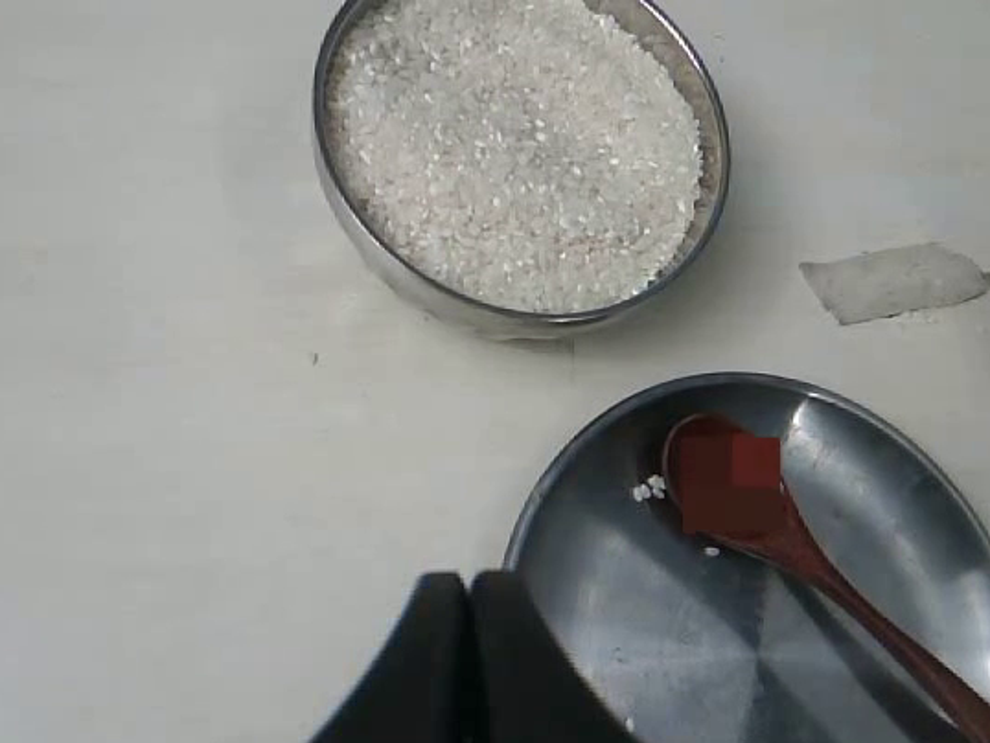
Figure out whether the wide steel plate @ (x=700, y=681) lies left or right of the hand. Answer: right
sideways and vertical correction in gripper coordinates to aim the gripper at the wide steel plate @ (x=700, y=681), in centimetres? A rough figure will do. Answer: 8 right, 13 down
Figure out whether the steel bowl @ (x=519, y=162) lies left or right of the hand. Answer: right
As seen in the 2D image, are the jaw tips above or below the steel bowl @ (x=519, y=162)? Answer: below
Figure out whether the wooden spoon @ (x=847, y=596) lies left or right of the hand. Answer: right
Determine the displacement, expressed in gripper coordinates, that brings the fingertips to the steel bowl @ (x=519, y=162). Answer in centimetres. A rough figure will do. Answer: 2 right, 4 up, 20 forward
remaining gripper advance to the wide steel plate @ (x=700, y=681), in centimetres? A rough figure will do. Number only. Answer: 16
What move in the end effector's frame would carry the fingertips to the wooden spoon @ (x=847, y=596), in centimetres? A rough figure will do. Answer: 13 right, 10 down, 17 forward
